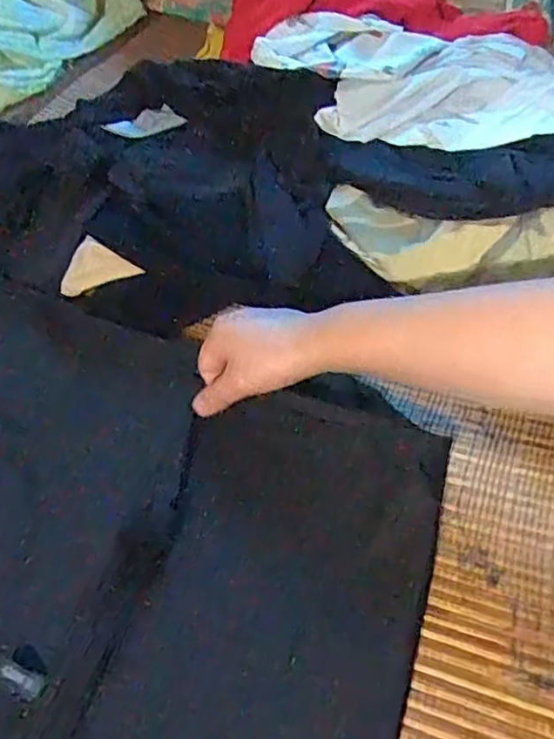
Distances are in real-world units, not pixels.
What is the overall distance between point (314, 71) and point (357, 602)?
0.446 metres

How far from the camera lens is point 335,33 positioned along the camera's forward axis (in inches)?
23.70

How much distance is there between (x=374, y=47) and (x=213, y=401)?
1.255 feet

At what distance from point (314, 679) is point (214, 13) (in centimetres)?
79.7

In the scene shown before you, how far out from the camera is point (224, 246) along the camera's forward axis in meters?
0.555

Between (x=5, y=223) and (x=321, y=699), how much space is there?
475mm

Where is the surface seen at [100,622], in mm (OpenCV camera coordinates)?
(-101, 143, 406)

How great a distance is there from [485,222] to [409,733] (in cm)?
32.3

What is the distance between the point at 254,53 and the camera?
23.15 inches

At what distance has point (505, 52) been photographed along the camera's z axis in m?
0.578

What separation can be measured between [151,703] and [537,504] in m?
0.256

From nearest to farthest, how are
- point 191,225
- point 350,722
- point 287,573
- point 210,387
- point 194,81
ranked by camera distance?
1. point 350,722
2. point 287,573
3. point 210,387
4. point 191,225
5. point 194,81

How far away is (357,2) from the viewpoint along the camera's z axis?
0.628 metres

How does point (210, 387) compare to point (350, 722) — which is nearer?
point (350, 722)

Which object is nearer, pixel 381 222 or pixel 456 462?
pixel 456 462

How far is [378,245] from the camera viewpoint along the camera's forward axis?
511mm

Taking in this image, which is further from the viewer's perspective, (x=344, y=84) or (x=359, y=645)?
(x=344, y=84)

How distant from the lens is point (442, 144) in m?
0.540

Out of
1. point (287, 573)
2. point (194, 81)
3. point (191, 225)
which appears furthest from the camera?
point (194, 81)

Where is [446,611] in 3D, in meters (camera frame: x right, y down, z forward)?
(0.100, 0.138, 0.397)

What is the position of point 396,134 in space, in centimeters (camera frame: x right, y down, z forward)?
(10.9, -21.3, 55.4)

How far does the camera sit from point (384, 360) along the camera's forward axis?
1.345 feet

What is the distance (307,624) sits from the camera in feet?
1.315
